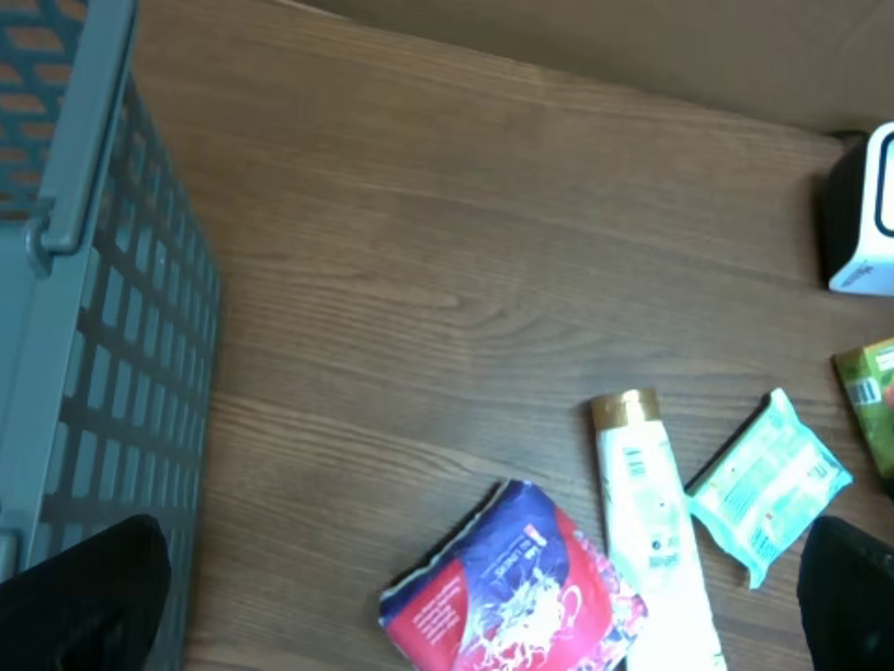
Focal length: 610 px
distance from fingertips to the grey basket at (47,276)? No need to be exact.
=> 18 centimeters
